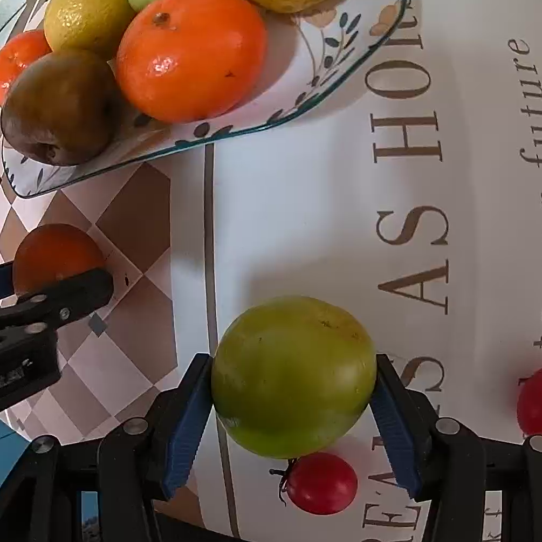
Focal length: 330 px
The width across the green fruit at x=293, y=370 works out to 5 centimeters.
The green fruit at x=293, y=370 sits 9 centimeters from the camera.
